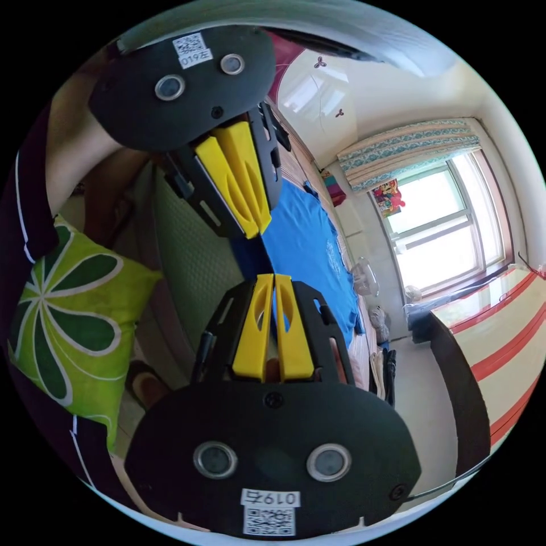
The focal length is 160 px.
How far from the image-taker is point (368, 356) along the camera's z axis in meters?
1.06

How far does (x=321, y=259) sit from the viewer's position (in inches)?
23.17

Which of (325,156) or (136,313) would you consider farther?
(325,156)

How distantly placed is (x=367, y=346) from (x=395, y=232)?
2.17 metres

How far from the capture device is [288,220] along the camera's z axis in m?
0.43

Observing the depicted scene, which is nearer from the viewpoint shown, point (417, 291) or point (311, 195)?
point (311, 195)

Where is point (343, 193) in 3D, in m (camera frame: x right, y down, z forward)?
(1.123, -1.372, 2.274)

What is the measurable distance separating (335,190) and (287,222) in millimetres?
2476

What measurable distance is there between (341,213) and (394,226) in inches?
39.27

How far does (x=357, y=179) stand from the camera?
6.514 ft

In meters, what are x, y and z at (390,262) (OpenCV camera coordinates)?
(1.881, -0.234, 2.193)

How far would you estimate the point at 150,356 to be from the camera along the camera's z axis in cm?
54.1

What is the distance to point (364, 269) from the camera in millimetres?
1351

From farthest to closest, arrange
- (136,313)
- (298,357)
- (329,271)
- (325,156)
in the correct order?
(325,156), (329,271), (136,313), (298,357)

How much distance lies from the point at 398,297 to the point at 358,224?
1399mm

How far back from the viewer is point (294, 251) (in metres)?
0.41

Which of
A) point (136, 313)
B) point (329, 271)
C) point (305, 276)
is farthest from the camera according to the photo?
point (329, 271)

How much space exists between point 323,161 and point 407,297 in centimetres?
261.0

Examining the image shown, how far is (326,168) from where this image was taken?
2291 millimetres

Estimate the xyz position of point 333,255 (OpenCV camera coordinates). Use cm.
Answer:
(30.3, -10.9, 78.6)

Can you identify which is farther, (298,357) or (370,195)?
(370,195)

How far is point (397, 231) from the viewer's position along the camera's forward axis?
2.23 m

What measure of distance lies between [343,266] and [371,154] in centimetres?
227.4
